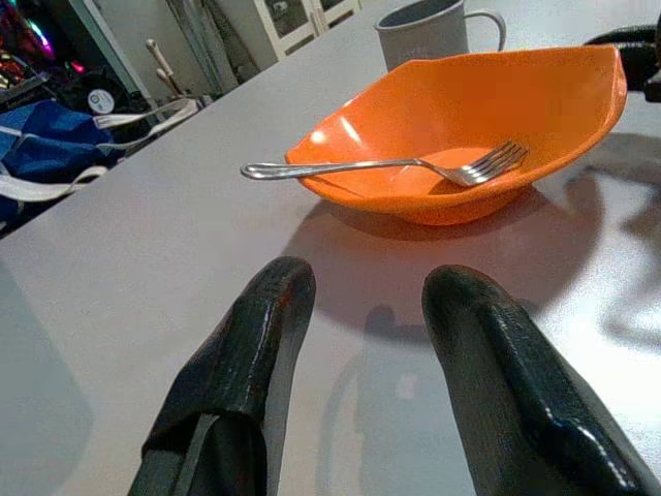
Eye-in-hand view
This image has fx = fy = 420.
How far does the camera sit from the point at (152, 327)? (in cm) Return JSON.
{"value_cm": 29.0}
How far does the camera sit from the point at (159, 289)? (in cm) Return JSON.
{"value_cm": 32.3}
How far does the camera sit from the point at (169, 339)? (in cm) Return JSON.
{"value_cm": 27.3}
